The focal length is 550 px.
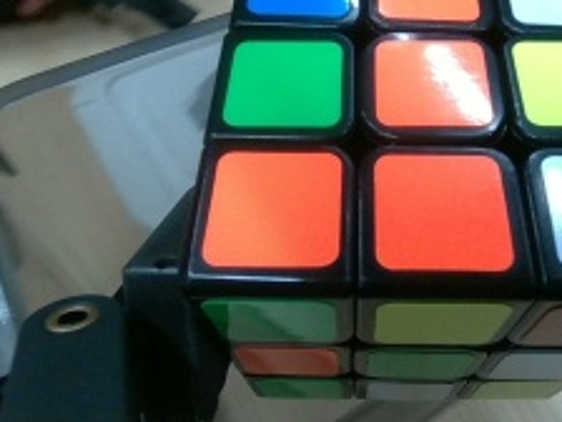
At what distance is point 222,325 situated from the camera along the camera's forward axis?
0.074 meters

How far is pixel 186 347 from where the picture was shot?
75 millimetres

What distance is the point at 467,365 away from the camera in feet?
0.279

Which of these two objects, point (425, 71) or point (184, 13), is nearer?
point (425, 71)

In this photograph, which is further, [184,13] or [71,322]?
[184,13]

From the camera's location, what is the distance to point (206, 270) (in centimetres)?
6.5

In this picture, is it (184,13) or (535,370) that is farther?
(184,13)

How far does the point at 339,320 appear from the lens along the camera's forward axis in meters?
0.070

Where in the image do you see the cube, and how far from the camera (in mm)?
(435, 177), 67 mm

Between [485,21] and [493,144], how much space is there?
22 mm

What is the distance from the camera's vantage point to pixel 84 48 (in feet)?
1.354

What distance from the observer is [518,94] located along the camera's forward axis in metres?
0.072

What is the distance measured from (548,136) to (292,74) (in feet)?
0.118

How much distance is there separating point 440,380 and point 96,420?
60mm

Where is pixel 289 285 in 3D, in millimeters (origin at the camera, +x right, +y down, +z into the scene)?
(1, 8, 64)

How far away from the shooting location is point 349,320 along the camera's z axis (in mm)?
70

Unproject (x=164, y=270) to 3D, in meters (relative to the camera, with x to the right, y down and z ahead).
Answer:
(-0.014, 0.007, 0.072)

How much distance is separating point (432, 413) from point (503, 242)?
0.701 ft

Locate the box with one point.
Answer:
(56,177)
